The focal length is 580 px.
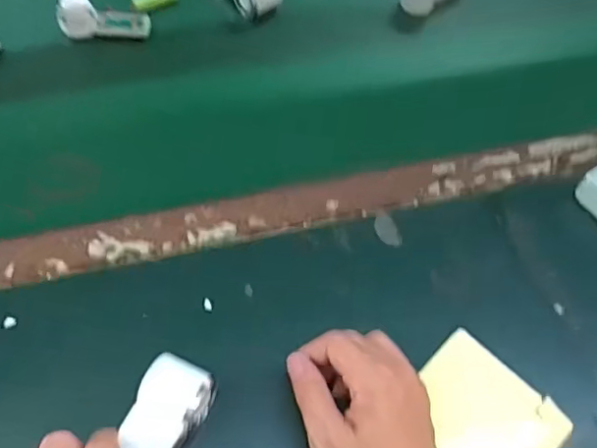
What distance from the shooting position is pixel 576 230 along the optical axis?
1.690 ft

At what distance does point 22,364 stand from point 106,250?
107 millimetres

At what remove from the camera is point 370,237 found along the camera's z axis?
0.506 m

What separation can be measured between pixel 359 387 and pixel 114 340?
0.200m

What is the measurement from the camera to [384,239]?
505mm

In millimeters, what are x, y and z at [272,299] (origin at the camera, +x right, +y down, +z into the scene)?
(-21, 61, 470)

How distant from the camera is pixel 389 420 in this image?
351mm

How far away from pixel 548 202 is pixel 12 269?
0.469 meters

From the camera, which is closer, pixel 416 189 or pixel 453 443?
pixel 453 443

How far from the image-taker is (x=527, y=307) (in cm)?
47.2

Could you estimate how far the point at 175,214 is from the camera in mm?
506

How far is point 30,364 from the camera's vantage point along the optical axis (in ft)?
1.429

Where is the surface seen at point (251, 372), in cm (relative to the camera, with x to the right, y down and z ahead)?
(-3.5, 11.4, 44.2)

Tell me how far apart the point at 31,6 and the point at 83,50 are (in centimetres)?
8.6

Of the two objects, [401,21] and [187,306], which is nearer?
[187,306]

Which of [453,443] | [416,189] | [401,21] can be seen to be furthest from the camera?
[401,21]

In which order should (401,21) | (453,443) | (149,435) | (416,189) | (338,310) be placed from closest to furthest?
(149,435), (453,443), (338,310), (416,189), (401,21)

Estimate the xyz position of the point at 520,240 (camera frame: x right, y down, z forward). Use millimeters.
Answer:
(197, 15, 507)

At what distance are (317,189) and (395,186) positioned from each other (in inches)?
2.86

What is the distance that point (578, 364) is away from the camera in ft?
1.483

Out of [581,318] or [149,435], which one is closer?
[149,435]

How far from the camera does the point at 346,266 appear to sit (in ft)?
1.606

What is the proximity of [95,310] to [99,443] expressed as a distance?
4.84 inches
